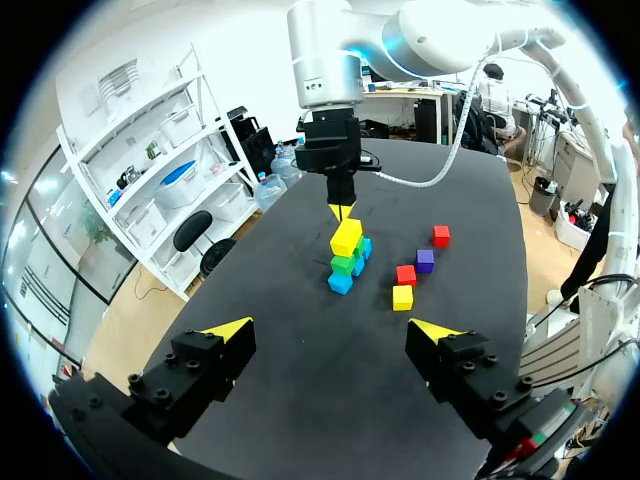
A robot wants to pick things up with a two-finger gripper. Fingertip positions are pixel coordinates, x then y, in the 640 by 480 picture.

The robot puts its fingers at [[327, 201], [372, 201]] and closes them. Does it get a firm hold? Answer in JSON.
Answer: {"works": false, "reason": "off_balance"}

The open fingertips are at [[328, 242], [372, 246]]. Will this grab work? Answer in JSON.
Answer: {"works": true}

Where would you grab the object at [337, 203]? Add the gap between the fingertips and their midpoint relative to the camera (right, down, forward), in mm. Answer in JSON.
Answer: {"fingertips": [[327, 243], [372, 246]], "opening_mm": 82, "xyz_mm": [34, 0, 362]}

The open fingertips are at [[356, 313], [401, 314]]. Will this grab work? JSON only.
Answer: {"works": false, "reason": "finger_hits_object"}

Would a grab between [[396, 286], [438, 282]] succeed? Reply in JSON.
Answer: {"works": false, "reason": "slips"}

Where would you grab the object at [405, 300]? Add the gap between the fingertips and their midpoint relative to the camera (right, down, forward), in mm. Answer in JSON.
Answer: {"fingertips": [[386, 302], [416, 299]], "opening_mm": 52, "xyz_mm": [118, 92, 323]}

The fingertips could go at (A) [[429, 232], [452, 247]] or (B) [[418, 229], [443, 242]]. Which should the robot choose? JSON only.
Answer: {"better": "A", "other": "finger_hits_object"}

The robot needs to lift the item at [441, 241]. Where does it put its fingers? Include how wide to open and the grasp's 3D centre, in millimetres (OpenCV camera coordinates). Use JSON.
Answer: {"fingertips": [[427, 239], [451, 240]], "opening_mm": 53, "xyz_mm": [222, -10, 382]}

